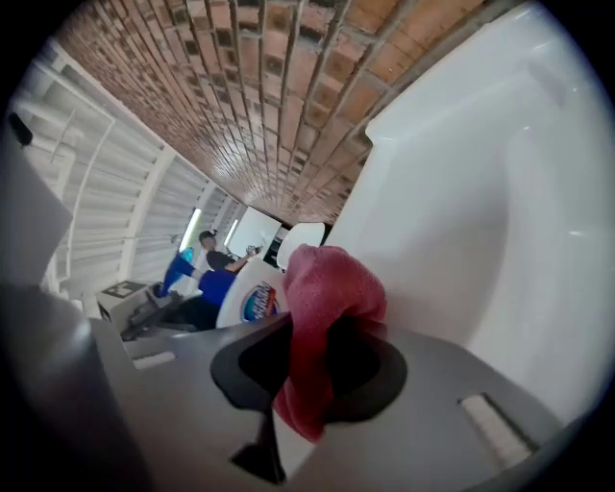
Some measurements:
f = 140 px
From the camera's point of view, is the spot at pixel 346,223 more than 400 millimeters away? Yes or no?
no

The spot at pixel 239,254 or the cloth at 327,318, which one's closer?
It looks like the cloth at 327,318 is nearer.

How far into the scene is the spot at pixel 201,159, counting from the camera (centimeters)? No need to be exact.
117 centimeters from the camera.

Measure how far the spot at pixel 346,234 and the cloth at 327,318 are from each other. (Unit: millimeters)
~158 millimeters

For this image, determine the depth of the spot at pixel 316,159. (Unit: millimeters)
Around 463 millimeters.

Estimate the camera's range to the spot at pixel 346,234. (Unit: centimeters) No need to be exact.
Close to 21 centimeters.

